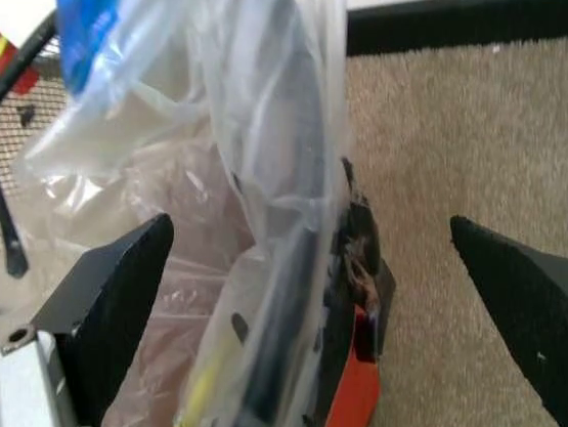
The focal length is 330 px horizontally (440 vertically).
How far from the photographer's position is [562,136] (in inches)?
12.61

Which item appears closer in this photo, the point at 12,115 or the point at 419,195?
the point at 419,195

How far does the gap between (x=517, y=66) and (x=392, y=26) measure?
0.436 ft

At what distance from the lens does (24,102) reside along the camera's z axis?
80.9 cm

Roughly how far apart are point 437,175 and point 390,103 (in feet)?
0.29

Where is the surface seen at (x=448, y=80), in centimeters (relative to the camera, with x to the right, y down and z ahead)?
(18.6, -11.2, 38.2)

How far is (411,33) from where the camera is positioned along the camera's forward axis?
39.3cm

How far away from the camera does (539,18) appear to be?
0.34m

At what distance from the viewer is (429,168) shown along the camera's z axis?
1.189ft

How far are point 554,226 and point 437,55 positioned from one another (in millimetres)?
185

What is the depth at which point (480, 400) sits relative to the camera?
0.28 metres

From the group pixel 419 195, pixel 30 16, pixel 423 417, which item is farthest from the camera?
pixel 30 16

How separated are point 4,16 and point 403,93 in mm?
749

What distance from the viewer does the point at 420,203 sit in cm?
35.5

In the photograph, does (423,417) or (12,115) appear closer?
(423,417)

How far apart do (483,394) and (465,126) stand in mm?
201

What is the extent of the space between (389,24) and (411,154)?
0.389 feet

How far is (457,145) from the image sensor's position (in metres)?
0.36

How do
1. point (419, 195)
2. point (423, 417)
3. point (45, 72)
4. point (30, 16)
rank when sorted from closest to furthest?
point (423, 417) → point (419, 195) → point (30, 16) → point (45, 72)

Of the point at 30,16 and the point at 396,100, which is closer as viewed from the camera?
the point at 396,100

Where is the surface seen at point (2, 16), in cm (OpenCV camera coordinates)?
(-55.2, -28.9, 63.9)

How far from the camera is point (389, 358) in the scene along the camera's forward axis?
32.3cm

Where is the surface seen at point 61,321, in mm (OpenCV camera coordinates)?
(-49, 18, 71)
